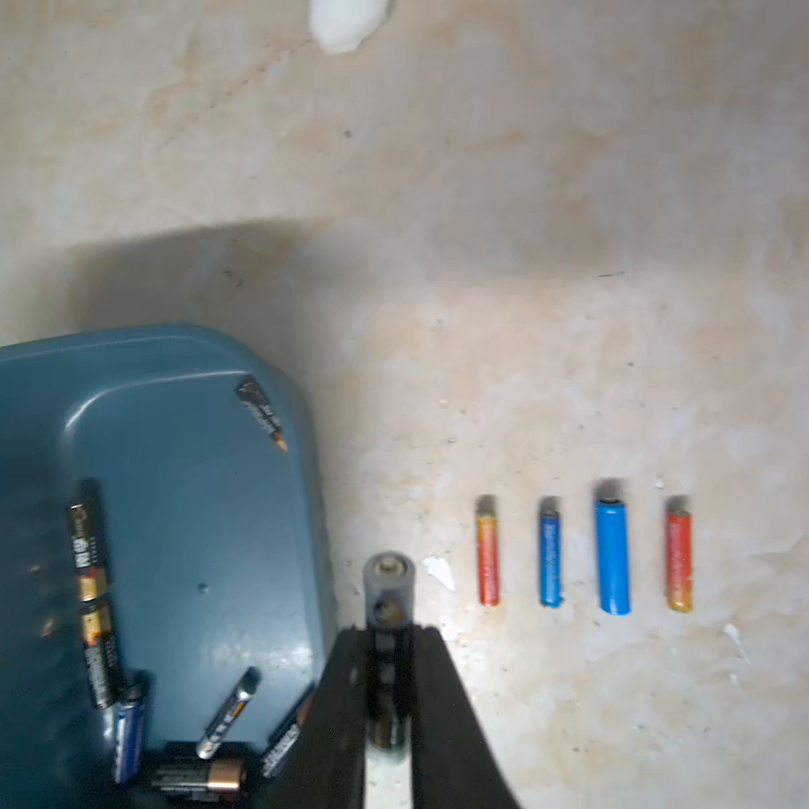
Question: How far are you from the grey battery located at (387, 574)? Measure from the fingertips. Report lengths in inches. Return JSON.
Answer: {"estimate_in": 0.8}

Question: Would the hand remain short of the slim blue battery located at (550, 557) following a 8 in forward move along its axis? Return JSON.
Answer: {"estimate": false}

Question: how much distance between gripper fingers and the orange battery located at (488, 553)
Report lengths in inches. Return JSON.
Answer: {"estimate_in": 5.4}

Question: lateral offset of the slim blue battery located at (550, 557) from the gripper fingers (inches)? Return JSON. Count right as positive.
Answer: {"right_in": 3.4}

Question: Going 2 in along the direction the fingers point: short of the red-orange battery located at (678, 553) still? Return JSON.
Answer: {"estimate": true}

Question: The thicker blue battery located at (613, 553): how far in front of the fingers, along the direction the hand points (inches)? Return JSON.
Answer: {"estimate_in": 3.8}

